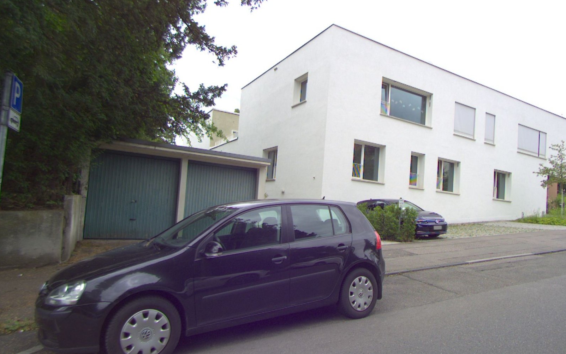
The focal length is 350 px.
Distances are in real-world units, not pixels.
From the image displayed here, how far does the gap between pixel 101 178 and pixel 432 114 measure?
17.0m

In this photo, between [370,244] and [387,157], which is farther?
[387,157]

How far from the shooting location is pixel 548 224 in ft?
58.2

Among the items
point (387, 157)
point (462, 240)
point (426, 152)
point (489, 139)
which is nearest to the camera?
point (462, 240)

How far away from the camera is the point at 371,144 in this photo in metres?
17.5

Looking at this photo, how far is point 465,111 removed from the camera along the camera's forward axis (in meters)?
21.2

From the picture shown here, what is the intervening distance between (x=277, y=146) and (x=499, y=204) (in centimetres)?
1524

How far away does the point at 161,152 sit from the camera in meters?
10.2

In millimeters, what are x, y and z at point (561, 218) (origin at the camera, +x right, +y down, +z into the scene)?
(15909, 2297, 19331)

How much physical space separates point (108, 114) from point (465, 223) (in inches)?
694

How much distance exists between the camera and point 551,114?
26133 mm

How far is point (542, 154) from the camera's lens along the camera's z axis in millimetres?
25355

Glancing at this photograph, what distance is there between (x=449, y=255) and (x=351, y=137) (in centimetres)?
902

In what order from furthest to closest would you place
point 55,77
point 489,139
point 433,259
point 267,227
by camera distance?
point 489,139 → point 433,259 → point 55,77 → point 267,227

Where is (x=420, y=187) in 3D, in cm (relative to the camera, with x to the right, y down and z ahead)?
(758, 54, 1900)

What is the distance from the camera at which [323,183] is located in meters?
15.9

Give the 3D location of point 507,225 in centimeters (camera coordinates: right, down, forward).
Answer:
(1133, 233, 1715)

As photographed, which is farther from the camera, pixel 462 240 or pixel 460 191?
pixel 460 191

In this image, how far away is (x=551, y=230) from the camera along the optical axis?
567 inches

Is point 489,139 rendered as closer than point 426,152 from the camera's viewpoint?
No

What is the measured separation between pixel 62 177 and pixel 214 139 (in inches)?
1024

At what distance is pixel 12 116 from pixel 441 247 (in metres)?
10.1

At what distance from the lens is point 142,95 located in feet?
26.4
